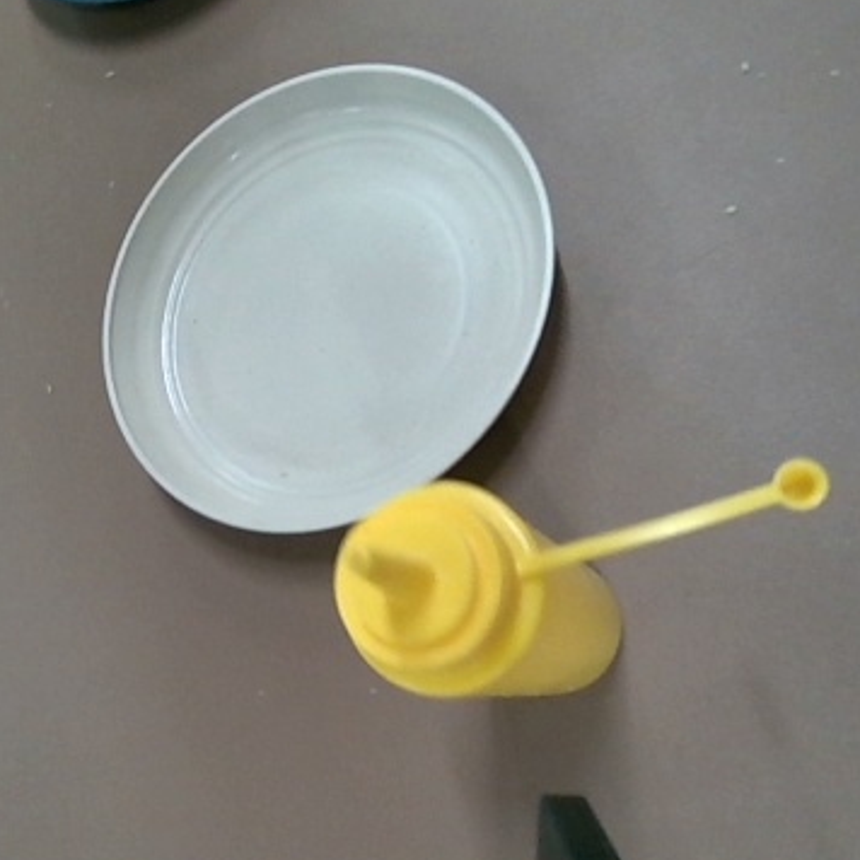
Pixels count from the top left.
(1) Please determine whether the yellow squeeze bottle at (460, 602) exceeds 0.04 m in straight-line distance from the gripper's fingertips.
Solution: Yes.
(2) The plate at (324, 312) doesn't move. Which way, right or left, does the yellow squeeze bottle need to travel in the image to reach it?
Solution: Left.
(3) With the plate at (324, 312) as the fixed target, is the yellow squeeze bottle moved down or up in the image?
Solution: Up.
(4) Is the plate at (324, 312) at a larger or smaller distance from the camera than the yellow squeeze bottle? Say farther or closer.
Solution: Farther.
